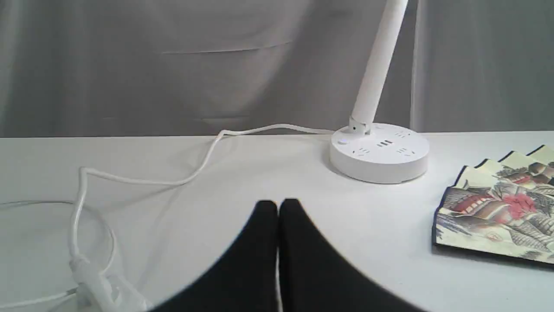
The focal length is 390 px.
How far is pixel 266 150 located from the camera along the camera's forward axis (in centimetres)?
65.3

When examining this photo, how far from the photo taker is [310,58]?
141.2 centimetres

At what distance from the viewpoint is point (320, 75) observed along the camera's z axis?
1426 millimetres

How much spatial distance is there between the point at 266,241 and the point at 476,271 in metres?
0.381

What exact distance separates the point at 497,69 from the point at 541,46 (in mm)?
150

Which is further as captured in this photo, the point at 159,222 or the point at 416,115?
the point at 416,115

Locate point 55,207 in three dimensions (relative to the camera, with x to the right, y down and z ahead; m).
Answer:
(-0.284, 0.097, 0.515)

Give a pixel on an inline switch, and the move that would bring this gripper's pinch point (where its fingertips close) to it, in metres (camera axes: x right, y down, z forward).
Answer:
[93,277], offset (-0.146, 0.086, 0.194)

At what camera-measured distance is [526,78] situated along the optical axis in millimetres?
1349

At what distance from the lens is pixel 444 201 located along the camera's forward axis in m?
0.494

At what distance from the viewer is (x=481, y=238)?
0.419m

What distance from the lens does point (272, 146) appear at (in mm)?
662

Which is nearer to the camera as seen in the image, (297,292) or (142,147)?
(297,292)

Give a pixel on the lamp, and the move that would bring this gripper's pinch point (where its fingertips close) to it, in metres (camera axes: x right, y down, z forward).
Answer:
[380, 151], offset (0.153, -0.003, 0.441)

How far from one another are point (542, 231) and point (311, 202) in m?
0.261

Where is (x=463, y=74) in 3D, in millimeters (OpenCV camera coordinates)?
(658, -202, 1355)

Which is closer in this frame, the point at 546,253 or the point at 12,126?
the point at 546,253

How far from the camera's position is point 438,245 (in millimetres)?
416

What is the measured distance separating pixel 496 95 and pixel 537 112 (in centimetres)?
16.7
